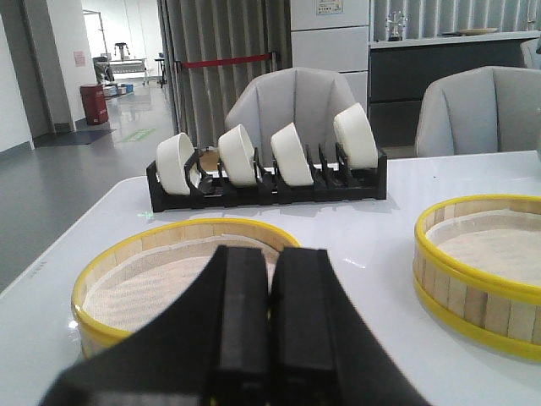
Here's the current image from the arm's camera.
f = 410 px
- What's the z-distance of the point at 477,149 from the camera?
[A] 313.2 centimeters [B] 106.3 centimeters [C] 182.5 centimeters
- B
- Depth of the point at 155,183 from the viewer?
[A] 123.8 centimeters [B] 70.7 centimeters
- B
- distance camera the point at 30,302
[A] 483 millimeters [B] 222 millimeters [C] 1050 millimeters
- A
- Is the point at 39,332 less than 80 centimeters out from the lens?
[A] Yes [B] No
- A
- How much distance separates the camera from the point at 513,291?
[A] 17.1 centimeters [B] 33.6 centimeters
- B
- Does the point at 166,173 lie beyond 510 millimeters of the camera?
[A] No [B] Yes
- B
